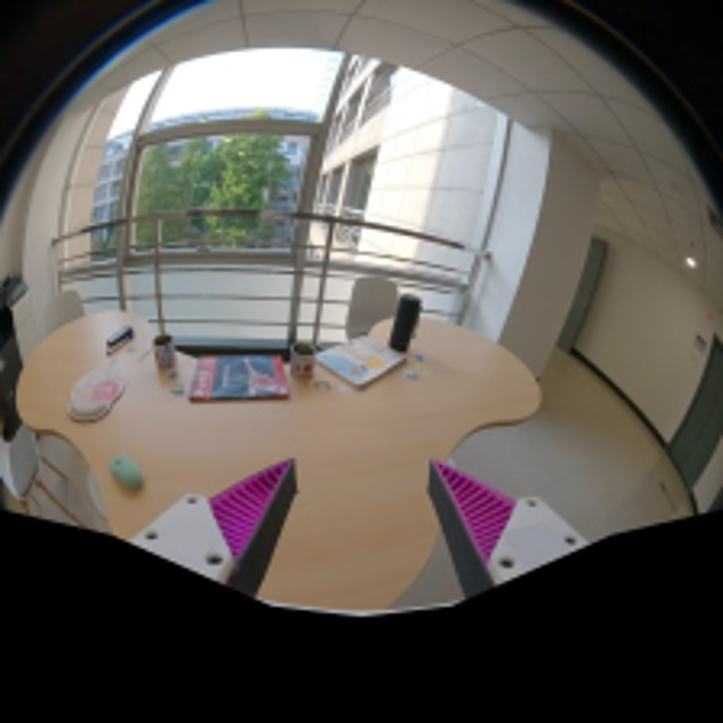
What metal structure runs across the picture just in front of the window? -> A railing
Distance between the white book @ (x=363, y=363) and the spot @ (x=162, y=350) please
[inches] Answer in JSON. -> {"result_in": 25.4}
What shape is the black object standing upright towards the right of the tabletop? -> A cylinder
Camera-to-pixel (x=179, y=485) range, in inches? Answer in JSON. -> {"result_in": 16.8}
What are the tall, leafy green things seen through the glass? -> Trees
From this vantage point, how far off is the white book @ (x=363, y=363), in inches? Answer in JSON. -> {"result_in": 37.1}
